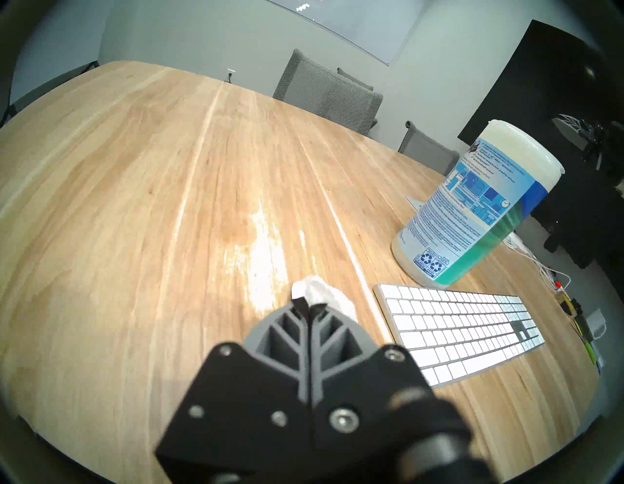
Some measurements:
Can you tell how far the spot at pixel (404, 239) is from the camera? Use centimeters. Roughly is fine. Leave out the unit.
32
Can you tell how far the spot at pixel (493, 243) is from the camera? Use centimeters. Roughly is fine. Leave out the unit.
26
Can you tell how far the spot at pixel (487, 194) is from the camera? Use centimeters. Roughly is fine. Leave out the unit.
23
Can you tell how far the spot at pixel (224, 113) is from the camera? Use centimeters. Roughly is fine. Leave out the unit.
47
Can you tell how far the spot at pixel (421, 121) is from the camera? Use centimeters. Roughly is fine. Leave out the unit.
186
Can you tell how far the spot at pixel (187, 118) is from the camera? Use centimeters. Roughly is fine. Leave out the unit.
38
